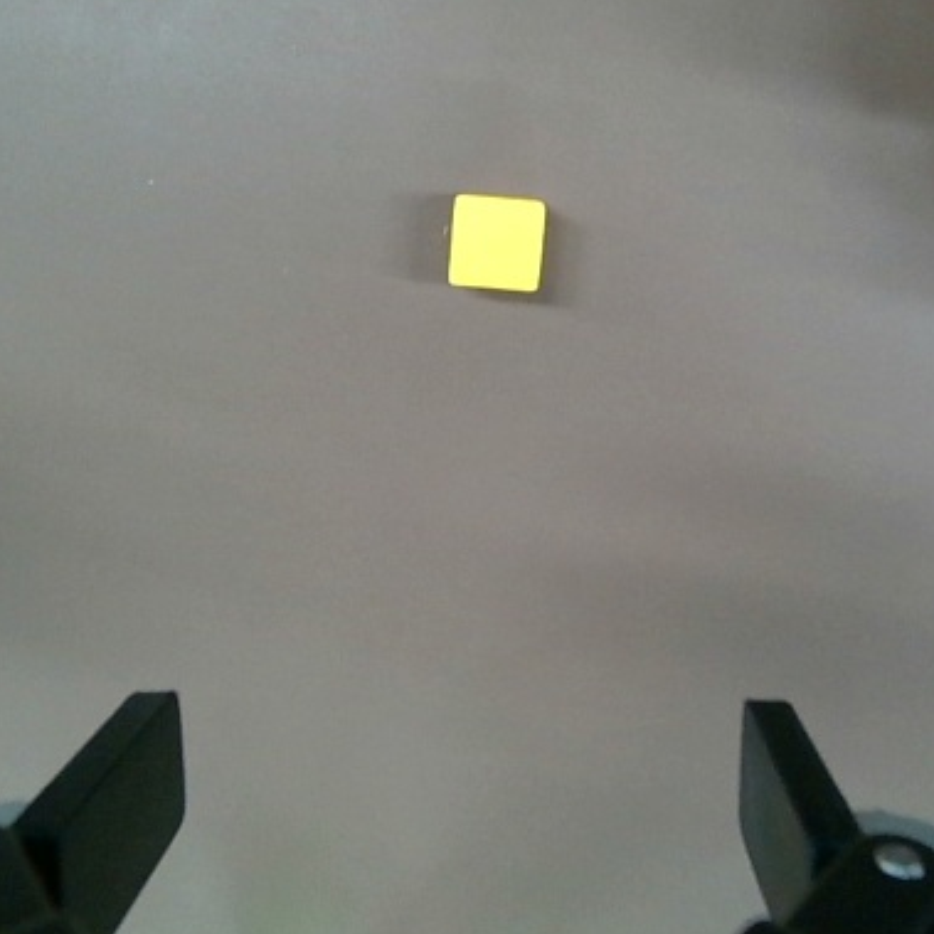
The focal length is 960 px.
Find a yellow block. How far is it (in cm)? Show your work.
Location: (496, 230)
Edge pixels: (492, 289), (501, 199)
Span in pixels = sqrt((501 - 492)**2 + (289 - 199)**2) = 90 px
Actual span ~ 5.0 cm
Depth = focal length * actual span / span in pixels = 960 * 5.0 / 90 = 53.3 cm
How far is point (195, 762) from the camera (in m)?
0.63
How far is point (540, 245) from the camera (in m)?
0.53
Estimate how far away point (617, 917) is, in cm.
66.3
